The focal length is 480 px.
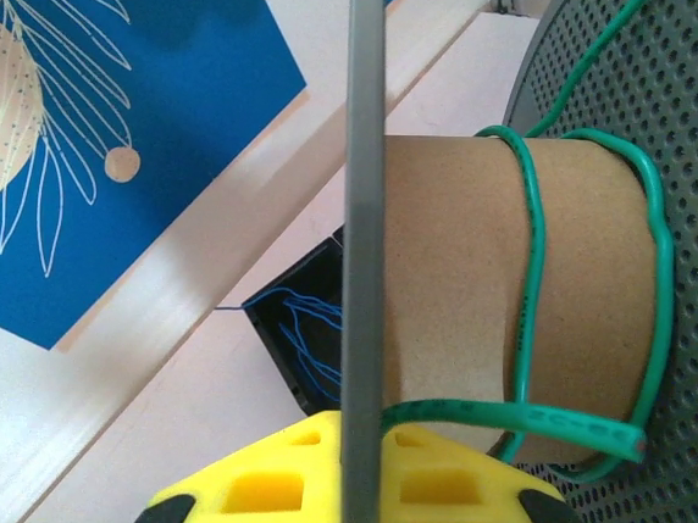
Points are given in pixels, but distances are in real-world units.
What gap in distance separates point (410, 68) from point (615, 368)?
0.688 m

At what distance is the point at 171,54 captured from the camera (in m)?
0.461

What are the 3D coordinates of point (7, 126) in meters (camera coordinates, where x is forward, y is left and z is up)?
(0.390, 0.279, 0.111)

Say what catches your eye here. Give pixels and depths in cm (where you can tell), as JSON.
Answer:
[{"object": "green cable", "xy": [532, 278]}, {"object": "flange", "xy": [361, 155], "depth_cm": 5.2}, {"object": "cardboard core", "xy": [447, 278], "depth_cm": 10.0}]

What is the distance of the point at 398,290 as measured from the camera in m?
0.098

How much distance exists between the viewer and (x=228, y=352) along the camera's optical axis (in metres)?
0.572

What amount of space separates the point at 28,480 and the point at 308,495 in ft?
2.049

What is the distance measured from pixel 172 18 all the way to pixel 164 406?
0.418m

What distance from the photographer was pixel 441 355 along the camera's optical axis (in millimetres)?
99

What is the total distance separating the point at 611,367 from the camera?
0.102 m

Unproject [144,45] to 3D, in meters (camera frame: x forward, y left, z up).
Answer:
(0.440, 0.188, 0.199)

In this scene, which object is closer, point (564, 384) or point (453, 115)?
point (564, 384)

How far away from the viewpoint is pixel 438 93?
2.283 feet

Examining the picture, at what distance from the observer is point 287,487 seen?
0.234ft

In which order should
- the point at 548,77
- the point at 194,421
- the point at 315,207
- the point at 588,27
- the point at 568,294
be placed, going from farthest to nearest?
1. the point at 315,207
2. the point at 194,421
3. the point at 548,77
4. the point at 588,27
5. the point at 568,294

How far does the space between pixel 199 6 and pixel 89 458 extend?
1.686 feet

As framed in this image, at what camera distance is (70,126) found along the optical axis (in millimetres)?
423

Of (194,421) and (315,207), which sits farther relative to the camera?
(315,207)
